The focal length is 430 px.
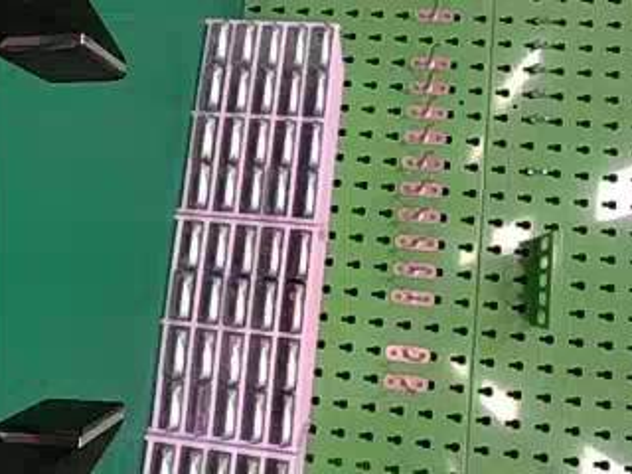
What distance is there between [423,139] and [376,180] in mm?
112

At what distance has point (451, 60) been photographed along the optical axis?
0.75 m

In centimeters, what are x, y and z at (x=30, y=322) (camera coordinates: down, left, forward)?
(8.0, 26.5, 40.4)

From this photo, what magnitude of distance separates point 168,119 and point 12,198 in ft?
0.94

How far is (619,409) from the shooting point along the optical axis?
25.74 inches

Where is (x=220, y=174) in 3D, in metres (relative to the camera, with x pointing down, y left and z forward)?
(-0.097, 0.148, 0.672)

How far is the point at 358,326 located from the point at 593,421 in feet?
1.33

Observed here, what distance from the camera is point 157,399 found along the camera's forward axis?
0.64 meters

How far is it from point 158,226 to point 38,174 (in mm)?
226

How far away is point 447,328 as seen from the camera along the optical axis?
2.331 ft

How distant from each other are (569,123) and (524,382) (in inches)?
17.49

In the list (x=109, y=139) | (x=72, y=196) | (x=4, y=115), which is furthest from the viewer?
(x=109, y=139)

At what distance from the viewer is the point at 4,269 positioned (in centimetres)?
37.3

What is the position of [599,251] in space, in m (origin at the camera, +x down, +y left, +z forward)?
(0.024, -0.465, 0.676)

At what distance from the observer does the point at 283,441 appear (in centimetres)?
60.4

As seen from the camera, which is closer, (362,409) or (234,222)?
(234,222)

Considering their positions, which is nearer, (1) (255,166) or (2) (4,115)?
(2) (4,115)

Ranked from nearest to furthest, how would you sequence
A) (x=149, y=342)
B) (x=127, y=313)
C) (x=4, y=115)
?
1. (x=4, y=115)
2. (x=127, y=313)
3. (x=149, y=342)

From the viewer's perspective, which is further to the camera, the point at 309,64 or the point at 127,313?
the point at 309,64

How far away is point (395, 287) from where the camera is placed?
74.0 centimetres

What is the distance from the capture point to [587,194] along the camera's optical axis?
689mm

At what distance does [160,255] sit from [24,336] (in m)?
0.24

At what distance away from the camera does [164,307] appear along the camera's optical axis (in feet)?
2.13
